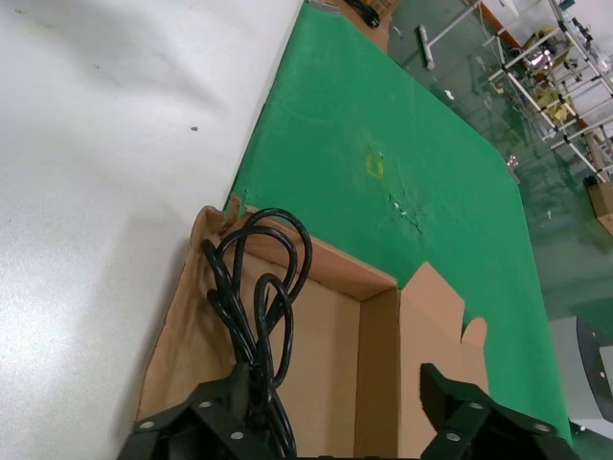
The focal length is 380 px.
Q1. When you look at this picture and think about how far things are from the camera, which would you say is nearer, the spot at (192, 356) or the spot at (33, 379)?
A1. The spot at (33, 379) is nearer the lens.

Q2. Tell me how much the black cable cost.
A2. Can't tell from the photo

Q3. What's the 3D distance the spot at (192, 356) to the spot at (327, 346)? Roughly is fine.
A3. Roughly 131 mm in a straight line.

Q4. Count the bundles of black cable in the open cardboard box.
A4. One

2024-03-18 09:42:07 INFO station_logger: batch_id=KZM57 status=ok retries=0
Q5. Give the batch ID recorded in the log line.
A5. KZM57

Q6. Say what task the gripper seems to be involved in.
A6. Packing or unpacking a black cable

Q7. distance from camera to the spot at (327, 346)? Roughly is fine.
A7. Approximately 359 mm.

